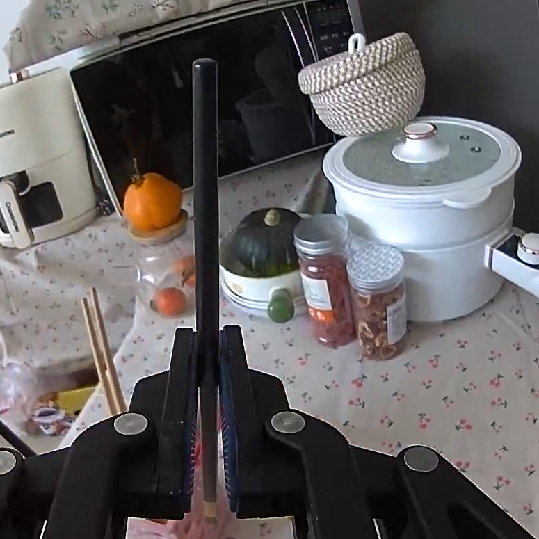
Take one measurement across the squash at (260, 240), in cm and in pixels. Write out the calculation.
Real span ≈ 9.0 cm
Endpoints: (258, 278), (262, 209)
Span in pixels = √((262 − 258)² + (278 − 209)²) = 69 px
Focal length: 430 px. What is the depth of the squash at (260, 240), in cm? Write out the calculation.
Distance = focal length × real span / span in pixels = 430 × 9.0 / 69 = 56.1 cm
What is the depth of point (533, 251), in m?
0.32
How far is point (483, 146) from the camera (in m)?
0.41
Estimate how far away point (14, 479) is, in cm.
6.2
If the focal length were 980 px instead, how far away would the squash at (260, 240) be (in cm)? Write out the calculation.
Distance = focal length × real span / span in pixels = 980 × 9.0 / 69 = 127.8 cm
